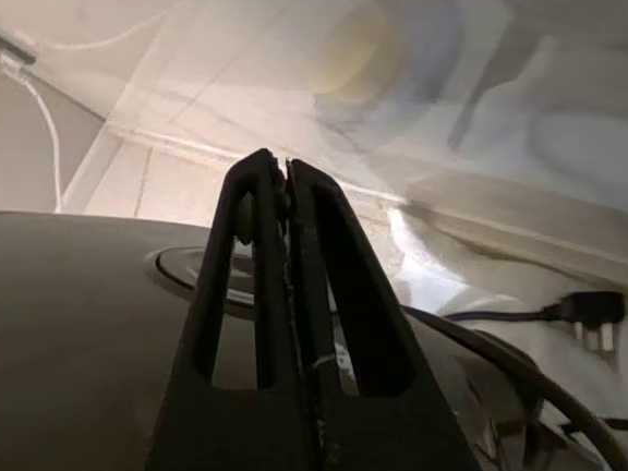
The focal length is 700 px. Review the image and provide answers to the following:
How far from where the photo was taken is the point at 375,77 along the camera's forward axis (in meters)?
0.376

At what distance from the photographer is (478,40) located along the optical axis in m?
0.284

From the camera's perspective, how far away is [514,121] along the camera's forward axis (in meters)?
0.335

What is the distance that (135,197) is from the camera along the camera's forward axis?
108.6 centimetres

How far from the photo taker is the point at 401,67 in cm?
34.5

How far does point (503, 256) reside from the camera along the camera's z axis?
523 millimetres

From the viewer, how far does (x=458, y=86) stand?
0.331m

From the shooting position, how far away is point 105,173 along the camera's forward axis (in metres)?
1.221

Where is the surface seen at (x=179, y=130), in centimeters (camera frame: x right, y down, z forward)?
(-17.1, -13.3, 86.7)

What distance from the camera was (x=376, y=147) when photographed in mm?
483

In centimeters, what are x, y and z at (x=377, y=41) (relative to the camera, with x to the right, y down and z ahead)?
(2.9, -9.2, 33.4)
